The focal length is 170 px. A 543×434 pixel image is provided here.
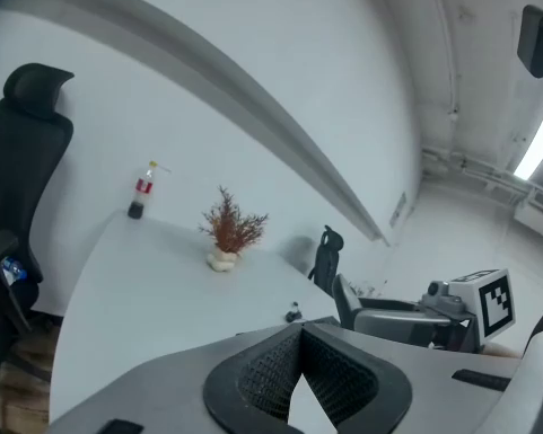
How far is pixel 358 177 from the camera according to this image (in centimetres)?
126.6

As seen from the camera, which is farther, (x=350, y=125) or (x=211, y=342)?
(x=350, y=125)

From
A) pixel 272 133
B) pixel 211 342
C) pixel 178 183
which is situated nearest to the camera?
pixel 211 342

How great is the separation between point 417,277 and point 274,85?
10.710 feet

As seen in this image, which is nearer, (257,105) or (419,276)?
(257,105)

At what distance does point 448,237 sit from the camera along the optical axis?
1.962m

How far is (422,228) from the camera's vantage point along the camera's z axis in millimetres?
2349

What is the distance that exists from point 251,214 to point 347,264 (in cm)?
165.4

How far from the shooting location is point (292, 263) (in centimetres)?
140.5

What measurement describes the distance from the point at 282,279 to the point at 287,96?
88.5cm

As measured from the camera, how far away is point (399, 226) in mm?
2450

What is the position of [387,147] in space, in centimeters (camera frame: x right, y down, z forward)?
(110.1, -72.6, 140.1)

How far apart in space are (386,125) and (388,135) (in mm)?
118

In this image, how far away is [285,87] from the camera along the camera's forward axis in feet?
2.346

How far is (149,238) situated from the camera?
1.854ft

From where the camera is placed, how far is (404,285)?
2.236 metres

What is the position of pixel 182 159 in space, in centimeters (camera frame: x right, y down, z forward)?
(-40.3, -26.4, 73.9)

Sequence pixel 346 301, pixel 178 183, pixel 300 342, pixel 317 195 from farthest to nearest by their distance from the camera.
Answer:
pixel 317 195
pixel 178 183
pixel 346 301
pixel 300 342

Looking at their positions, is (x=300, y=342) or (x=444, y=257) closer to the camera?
(x=300, y=342)

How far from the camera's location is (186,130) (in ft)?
2.322

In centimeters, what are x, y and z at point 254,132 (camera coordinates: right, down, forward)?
(-9.6, -44.8, 87.9)

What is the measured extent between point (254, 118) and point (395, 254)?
3123 millimetres

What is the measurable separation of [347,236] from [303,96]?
148.4 cm
